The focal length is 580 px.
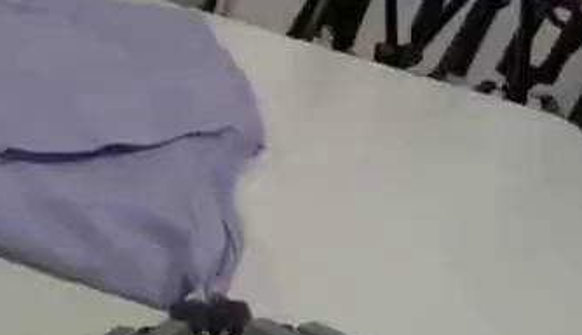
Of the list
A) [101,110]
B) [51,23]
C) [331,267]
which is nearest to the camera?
[331,267]

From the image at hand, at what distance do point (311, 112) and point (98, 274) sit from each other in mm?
272

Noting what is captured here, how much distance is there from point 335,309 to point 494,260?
0.132m

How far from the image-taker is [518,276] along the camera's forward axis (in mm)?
350

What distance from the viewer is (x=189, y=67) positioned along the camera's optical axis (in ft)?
1.511

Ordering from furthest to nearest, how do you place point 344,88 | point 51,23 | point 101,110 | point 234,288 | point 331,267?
point 344,88, point 51,23, point 101,110, point 331,267, point 234,288

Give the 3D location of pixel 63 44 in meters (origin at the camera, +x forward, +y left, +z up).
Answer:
(0.419, 0.172, 0.094)

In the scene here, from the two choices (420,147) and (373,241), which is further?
(420,147)

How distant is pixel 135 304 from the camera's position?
23.2 centimetres

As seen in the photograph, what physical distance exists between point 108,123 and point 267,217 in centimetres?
11.2

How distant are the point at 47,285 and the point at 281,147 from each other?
208 millimetres

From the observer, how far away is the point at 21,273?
224 millimetres

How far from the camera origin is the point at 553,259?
1.262 feet

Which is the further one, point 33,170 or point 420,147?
point 420,147

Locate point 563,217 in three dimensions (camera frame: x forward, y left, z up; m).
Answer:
(0.449, -0.192, -0.036)

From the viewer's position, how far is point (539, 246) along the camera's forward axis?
0.393 m

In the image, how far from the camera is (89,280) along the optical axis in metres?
0.231

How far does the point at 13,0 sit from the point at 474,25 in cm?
92.2

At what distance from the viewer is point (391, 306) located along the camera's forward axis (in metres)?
0.285

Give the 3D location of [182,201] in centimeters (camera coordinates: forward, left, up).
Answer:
(29.3, 5.7, -1.7)

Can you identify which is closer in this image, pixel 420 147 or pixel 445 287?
pixel 445 287

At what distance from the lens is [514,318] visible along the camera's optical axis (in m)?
0.312

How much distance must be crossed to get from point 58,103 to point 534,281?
297 millimetres
